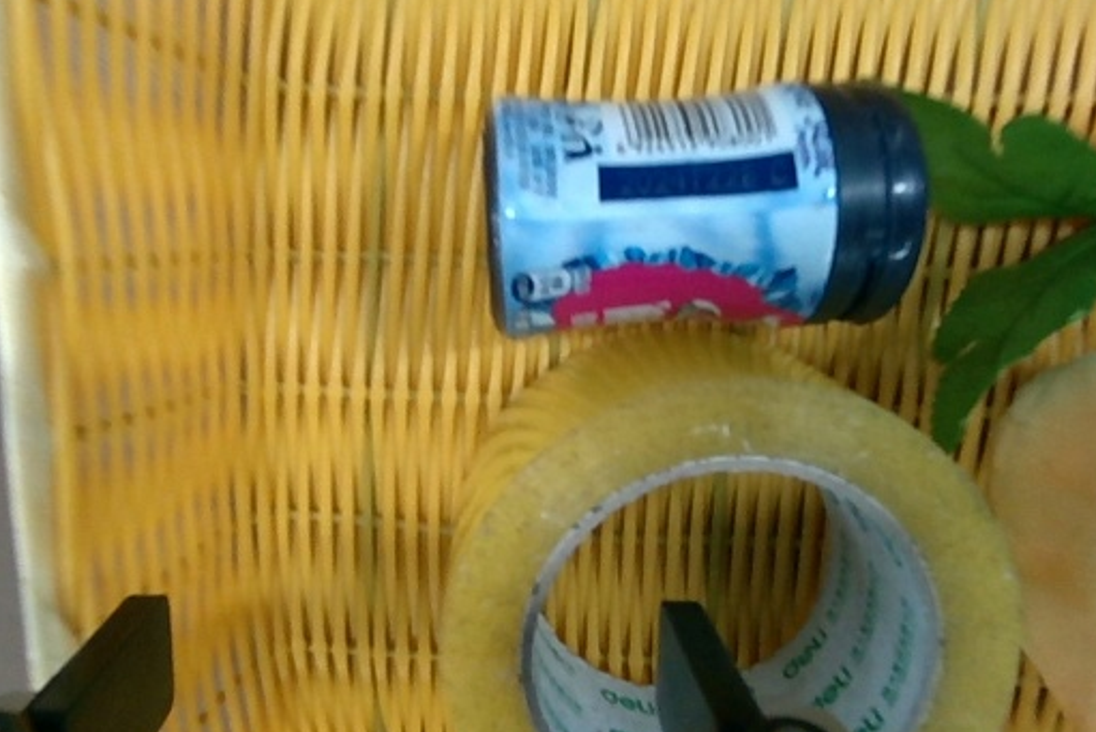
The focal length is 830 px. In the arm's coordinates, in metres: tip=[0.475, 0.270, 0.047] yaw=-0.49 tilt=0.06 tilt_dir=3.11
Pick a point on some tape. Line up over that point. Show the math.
Tape: at (732, 406)
Going straight down, the gripper lands at: (442, 528)
Gap right in the image: about 0.058 m
Gap up in the image: about 0.044 m
Image right, in the arm's axes = (cos(yaw), sin(yaw)) = (cos(-0.49), sin(-0.49)) = (0.882, -0.471)
Image up, in the arm's axes = (-sin(yaw), cos(yaw)) = (0.471, 0.882)
Move = gap right * image right + gap up * image up = 0.058 * (0.882, -0.471) + 0.044 * (0.471, 0.882) = (0.072, 0.011) m
Goal = tip + move = (0.475, 0.270) + (0.072, 0.011) = (0.547, 0.281) m
Distance to move = sqrt(0.072^2 + 0.011^2) = 0.073 m
Lined up before the move (within 0.02 m)? 0.073 >= 0.02, so no
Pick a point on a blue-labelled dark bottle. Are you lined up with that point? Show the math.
Blue-labelled dark bottle: at (711, 207)
Going straight down, the gripper lands at: (442, 528)
Gap right in the image: about 0.054 m
Gap up in the image: about 0.080 m
Image right, in the arm's axes = (cos(yaw), sin(yaw)) = (cos(-0.49), sin(-0.49)) = (0.882, -0.471)
Image up, in the arm's axes = (-sin(yaw), cos(yaw)) = (0.471, 0.882)
Move = gap right * image right + gap up * image up = 0.054 * (0.882, -0.471) + 0.080 * (0.471, 0.882) = (0.085, 0.045) m
Goal = tip + move = (0.475, 0.270) + (0.085, 0.045) = (0.560, 0.315) m
Distance to move = sqrt(0.085^2 + 0.045^2) = 0.096 m
Lined up (within 0.02 m)? 0.096 >= 0.02, so no
